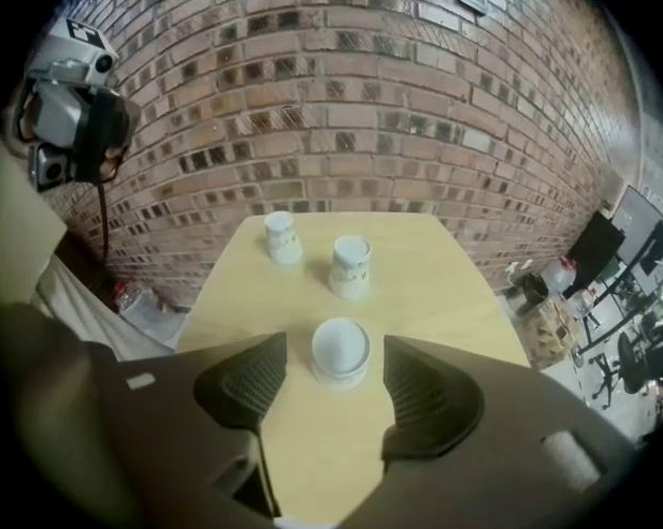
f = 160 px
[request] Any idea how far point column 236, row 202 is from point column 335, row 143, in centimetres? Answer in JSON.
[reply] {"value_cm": 33.0}
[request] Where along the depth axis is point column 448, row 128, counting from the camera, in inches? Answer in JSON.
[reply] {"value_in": 11.2}
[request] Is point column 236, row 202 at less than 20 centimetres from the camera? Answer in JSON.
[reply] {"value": false}
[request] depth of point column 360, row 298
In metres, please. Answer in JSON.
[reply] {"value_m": 0.271}
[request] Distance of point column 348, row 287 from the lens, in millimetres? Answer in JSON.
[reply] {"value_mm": 251}
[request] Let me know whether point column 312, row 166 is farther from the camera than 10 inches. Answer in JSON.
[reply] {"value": true}
